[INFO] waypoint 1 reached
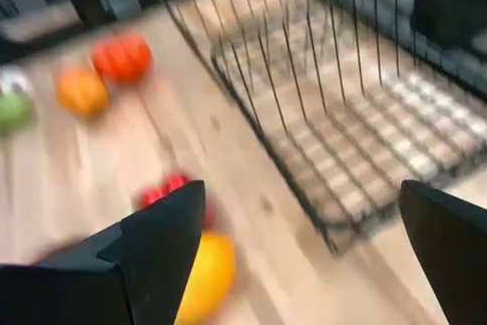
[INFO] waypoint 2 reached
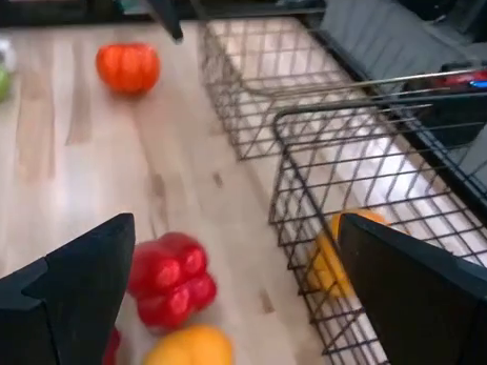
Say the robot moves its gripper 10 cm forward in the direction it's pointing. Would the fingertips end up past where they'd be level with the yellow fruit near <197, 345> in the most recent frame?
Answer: yes
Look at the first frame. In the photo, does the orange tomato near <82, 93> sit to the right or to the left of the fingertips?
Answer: left
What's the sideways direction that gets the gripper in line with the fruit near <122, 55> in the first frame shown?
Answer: left
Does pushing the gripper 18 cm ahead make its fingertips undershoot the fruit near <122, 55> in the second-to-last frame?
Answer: yes
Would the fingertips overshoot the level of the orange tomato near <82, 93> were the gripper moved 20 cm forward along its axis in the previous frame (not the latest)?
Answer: no
